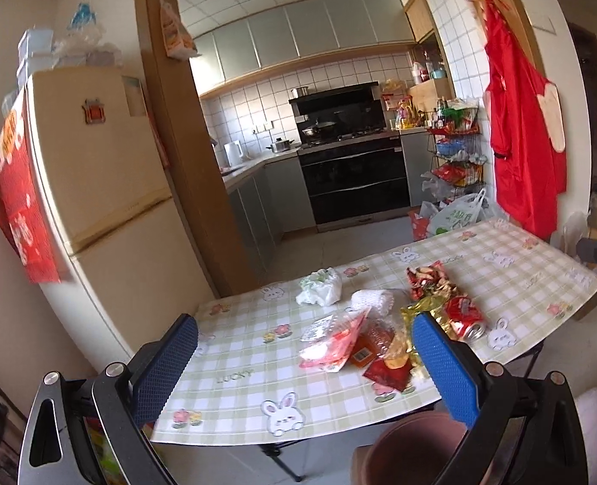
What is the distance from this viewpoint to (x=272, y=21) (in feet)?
6.036

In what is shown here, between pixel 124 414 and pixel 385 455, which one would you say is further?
pixel 385 455

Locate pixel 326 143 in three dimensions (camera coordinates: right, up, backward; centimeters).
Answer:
(23.4, 83.0, -211.7)

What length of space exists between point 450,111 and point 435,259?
1229 mm

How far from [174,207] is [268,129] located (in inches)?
81.41

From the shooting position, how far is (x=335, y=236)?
7.626 ft

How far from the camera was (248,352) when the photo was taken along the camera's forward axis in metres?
0.619

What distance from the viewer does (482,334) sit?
1.451 ft

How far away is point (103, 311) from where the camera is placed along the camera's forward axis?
53.1 centimetres

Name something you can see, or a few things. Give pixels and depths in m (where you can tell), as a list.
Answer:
- clear red-printed bag [332, 341]
- red apron [519, 142]: 0.693 m
- white crumpled bag [322, 288]: 0.676 m
- white wad [371, 301]: 0.565 m
- checked table [236, 382]: 0.530 m
- cream fridge [103, 193]: 0.563 m

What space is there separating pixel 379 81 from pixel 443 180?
1.389 m

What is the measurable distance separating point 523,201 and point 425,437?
109.4 cm

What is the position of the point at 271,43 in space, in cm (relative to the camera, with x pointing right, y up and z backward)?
(-25.8, 186.4, -195.3)

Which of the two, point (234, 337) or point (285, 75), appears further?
point (285, 75)

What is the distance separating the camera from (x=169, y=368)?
0.269ft

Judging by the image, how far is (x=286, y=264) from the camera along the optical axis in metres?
2.052

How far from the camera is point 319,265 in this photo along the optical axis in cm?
192.7

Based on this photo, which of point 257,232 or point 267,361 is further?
point 257,232
